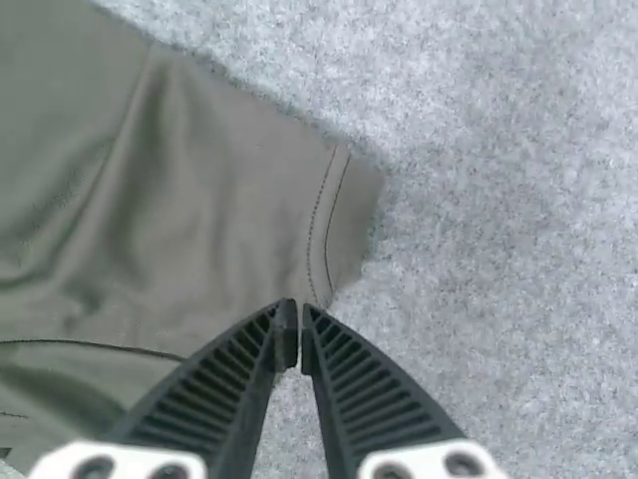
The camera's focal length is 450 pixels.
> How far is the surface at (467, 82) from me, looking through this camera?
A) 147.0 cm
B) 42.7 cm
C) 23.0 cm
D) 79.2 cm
C
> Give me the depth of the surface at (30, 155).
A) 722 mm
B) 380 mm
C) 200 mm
C
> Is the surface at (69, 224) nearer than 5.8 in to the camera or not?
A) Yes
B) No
B
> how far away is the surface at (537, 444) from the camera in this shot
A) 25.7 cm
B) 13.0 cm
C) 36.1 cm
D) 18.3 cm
A
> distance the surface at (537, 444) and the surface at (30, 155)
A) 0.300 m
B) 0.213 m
A
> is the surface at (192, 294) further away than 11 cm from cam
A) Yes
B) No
A
